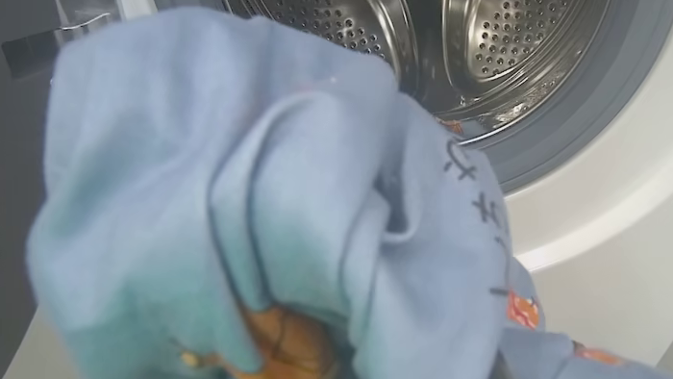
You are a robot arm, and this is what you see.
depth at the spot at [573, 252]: 352 mm
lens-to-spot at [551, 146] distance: 320 mm
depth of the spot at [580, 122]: 307 mm
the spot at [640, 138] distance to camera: 304 mm
